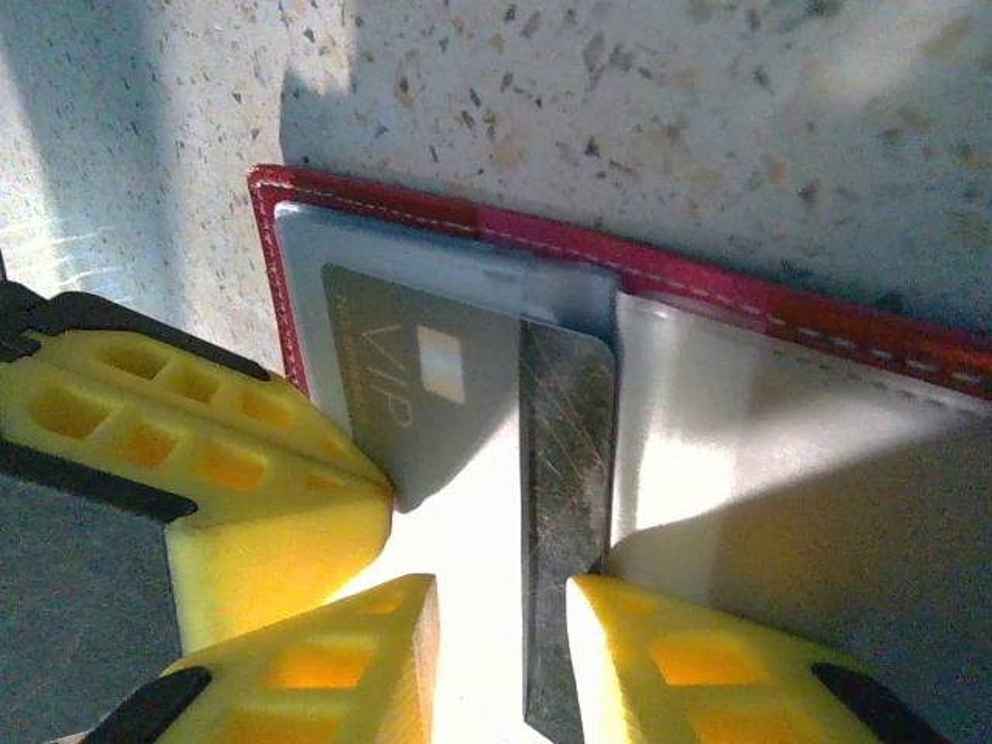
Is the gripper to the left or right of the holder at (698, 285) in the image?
left

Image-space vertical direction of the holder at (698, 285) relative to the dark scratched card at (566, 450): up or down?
up

